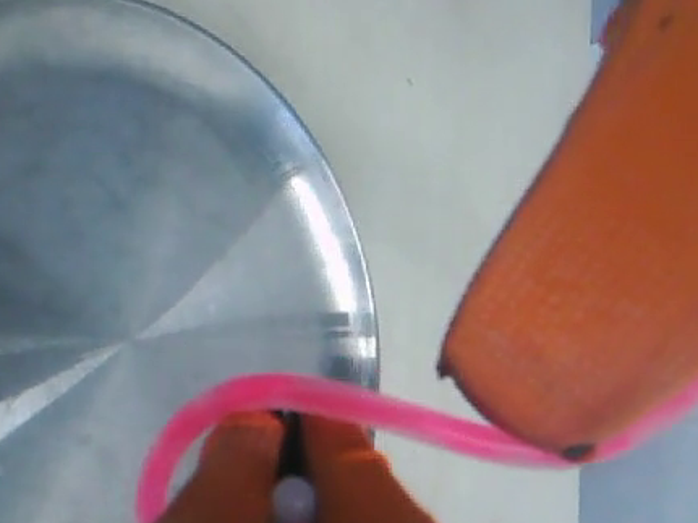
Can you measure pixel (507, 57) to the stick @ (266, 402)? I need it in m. ~0.576 m
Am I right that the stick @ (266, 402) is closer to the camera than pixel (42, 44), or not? yes
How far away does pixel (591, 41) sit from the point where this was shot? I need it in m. ~0.801 m
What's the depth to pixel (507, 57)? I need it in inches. ~25.1 in
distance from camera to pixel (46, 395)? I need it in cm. ~27.5 cm
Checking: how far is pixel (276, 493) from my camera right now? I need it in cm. ~9.0 cm
